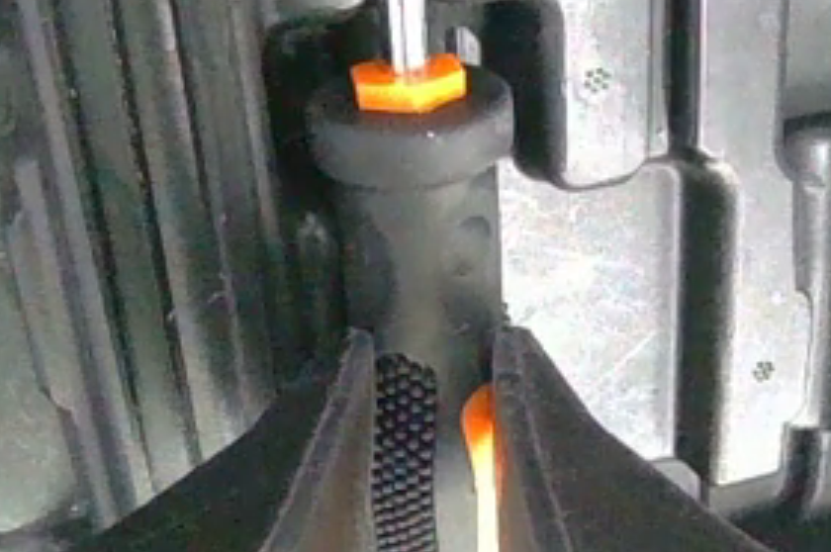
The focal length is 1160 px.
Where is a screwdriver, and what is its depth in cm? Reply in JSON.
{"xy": [411, 138], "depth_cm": 13.1}
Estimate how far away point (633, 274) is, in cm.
16.2
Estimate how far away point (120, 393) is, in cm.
14.7
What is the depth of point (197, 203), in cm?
13.9
